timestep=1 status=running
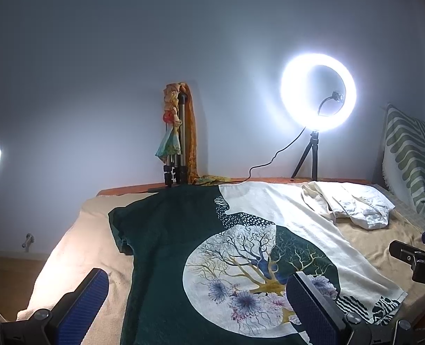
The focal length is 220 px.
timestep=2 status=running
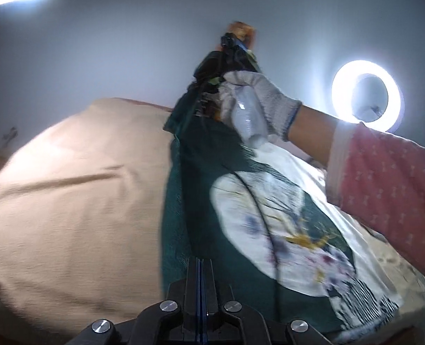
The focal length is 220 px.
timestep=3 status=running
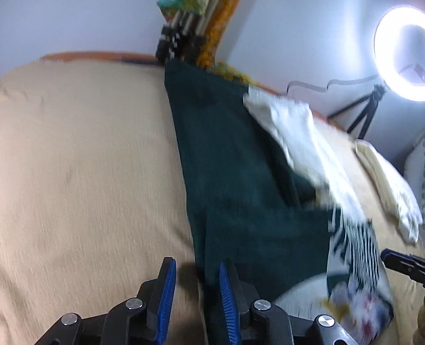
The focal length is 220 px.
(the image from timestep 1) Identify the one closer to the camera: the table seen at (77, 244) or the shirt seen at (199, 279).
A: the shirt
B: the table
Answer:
A
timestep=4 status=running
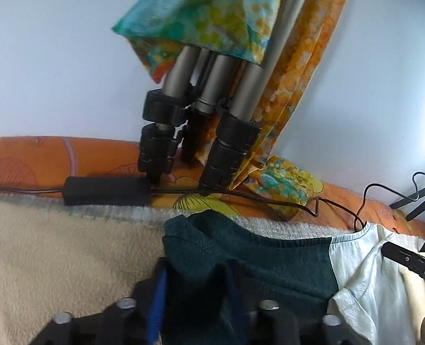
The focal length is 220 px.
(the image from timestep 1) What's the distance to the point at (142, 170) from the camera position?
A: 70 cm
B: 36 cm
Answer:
A
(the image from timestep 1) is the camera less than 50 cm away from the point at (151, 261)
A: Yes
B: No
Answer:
A
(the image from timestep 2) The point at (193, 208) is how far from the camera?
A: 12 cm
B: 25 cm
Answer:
B
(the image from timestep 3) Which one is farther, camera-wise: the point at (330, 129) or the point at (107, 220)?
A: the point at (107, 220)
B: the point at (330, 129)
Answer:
B
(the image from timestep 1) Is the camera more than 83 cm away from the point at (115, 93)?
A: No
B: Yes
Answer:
A
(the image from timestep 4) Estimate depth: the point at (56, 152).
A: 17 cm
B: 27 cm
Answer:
A
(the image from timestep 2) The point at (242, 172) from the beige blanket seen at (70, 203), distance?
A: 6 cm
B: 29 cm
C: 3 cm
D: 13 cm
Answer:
B
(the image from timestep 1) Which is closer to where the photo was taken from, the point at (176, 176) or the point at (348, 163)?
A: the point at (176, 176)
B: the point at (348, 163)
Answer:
A
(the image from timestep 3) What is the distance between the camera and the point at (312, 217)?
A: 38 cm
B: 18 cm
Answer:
B
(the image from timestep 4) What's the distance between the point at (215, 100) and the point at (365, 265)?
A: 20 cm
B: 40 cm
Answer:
A
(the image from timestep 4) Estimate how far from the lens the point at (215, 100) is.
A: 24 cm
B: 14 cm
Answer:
B
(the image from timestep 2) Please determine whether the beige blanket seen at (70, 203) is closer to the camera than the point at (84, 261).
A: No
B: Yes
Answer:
A
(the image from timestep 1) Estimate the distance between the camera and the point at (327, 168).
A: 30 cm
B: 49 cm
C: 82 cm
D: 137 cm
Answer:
C
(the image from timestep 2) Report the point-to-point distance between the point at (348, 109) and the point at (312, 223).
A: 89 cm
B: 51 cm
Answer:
B
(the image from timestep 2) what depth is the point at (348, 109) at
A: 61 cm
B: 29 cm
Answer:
A
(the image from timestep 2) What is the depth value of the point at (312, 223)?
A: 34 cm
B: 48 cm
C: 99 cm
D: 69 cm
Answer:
A
